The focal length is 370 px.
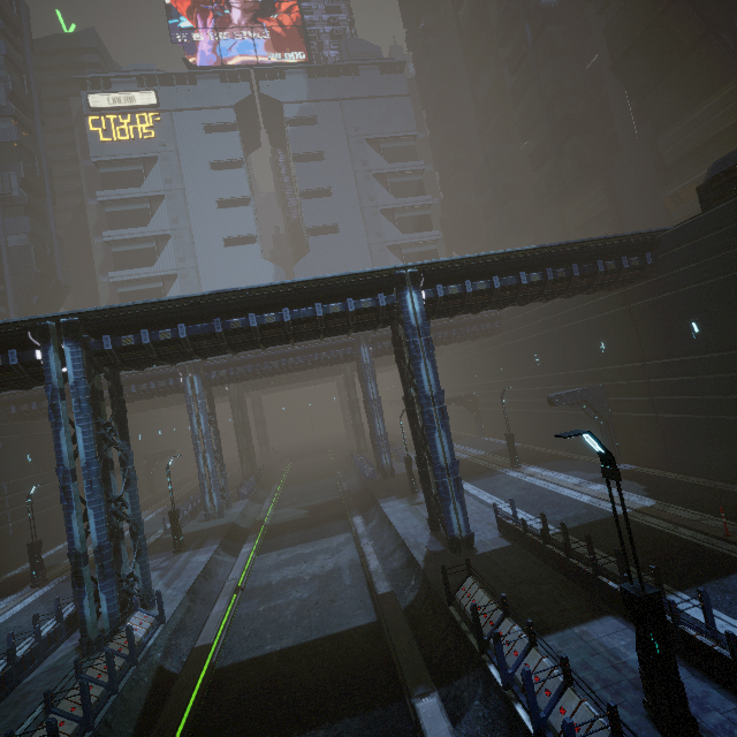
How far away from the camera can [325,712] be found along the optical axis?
10016mm

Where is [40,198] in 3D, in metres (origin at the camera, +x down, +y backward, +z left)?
(-23.09, -50.09, 44.54)

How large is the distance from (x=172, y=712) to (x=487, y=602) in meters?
9.21

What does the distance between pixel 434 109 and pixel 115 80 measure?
49831mm

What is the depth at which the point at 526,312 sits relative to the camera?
29.1 metres

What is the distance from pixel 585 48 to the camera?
1459 inches

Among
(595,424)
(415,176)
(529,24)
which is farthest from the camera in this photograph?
(415,176)

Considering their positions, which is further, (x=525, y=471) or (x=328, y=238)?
(x=328, y=238)

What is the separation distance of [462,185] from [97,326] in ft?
198

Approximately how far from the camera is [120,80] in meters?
54.8

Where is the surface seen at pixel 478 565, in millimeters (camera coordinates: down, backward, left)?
(7440, -13883, -4143)

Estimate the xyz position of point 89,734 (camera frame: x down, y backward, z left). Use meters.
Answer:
(9.32, -9.39, 7.12)

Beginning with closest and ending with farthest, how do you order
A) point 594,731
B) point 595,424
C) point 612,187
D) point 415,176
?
point 594,731, point 595,424, point 612,187, point 415,176

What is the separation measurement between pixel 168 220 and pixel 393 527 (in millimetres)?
54815

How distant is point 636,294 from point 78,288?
79.5 metres

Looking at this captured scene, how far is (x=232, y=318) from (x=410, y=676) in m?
13.3

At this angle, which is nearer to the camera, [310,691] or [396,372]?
[310,691]

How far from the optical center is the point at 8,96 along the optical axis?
4750 centimetres

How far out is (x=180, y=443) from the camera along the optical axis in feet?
192

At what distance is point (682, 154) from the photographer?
2972cm

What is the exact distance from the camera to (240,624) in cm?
1507

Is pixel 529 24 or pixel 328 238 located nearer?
pixel 529 24

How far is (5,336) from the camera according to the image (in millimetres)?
13219
